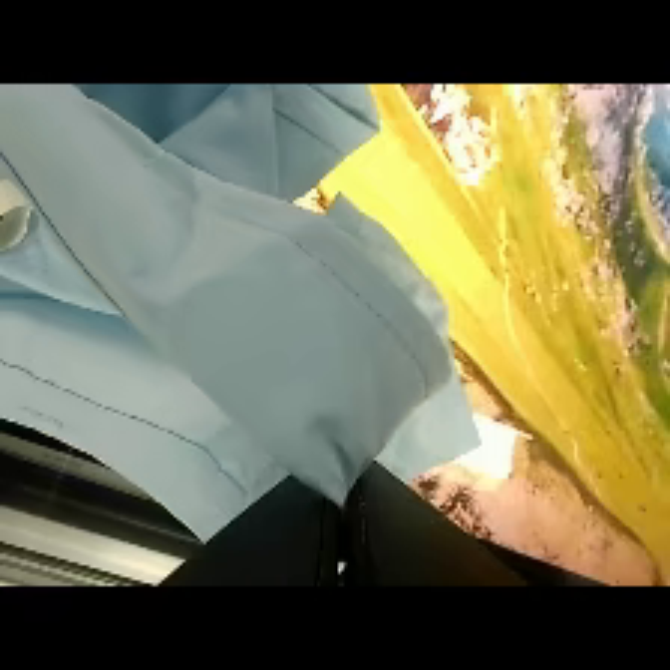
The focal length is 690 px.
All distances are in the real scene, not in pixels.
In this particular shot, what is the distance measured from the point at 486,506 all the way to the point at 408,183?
23.2cm

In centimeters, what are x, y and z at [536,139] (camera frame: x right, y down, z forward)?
(13.7, -13.2, 38.8)

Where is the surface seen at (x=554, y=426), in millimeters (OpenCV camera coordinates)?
(175, 36, 463)

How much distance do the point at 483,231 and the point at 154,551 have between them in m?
0.29

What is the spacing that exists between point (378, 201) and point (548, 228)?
0.352ft

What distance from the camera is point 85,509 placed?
0.44 meters

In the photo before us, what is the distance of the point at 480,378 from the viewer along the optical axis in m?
0.44

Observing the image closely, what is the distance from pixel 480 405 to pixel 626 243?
132 millimetres

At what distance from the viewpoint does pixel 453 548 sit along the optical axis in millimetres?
117

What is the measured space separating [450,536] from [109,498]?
13.99 inches

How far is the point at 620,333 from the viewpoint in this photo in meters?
0.44

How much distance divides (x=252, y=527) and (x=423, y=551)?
31 mm

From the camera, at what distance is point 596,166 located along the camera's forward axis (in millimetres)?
398

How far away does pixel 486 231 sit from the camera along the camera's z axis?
405 mm

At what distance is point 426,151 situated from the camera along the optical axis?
383 mm

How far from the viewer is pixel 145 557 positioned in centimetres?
45.8

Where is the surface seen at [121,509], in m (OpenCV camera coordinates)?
(-0.112, 0.089, 0.444)

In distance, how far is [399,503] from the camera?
13.7 cm
